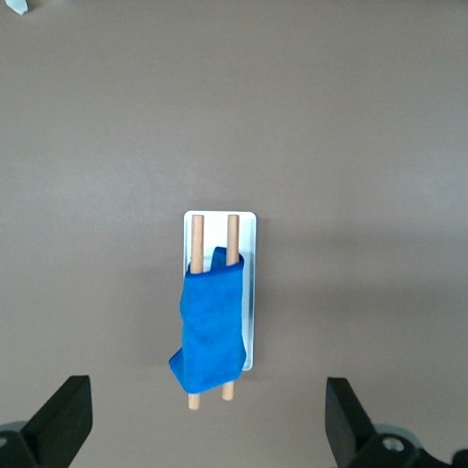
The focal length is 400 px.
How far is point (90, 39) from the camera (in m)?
0.580
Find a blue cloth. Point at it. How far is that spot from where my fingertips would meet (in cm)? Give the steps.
Where the fingertips would meet: at (208, 401), depth ≈ 16.4 cm
Blue cloth: at (211, 357), depth ≈ 48.8 cm
Forward = object depth - fingertip depth = 48.8 - 16.4 = 32.4 cm
Right of the fingertips ≈ -1.7 cm
Down from the fingertips ≈ 6.8 cm
Straight-line distance = sqrt(forward^2 + right^2 + down^2) = sqrt(32.4^2 + (-1.7)^2 + 6.8^2) = 33.1 cm
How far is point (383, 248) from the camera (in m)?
0.593
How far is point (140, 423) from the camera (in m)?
0.634
